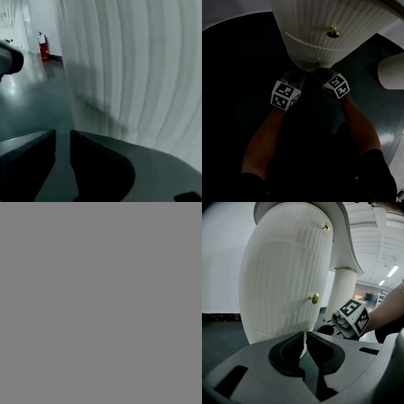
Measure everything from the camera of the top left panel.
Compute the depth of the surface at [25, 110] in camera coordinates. Close to 0.499m.
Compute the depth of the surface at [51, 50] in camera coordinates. Close to 1.498m.
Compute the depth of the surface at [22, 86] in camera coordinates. Close to 0.742m.
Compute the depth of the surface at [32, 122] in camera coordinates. Close to 0.433m.
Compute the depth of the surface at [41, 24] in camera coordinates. Close to 1.395m.
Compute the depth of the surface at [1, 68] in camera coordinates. Close to 0.063m.
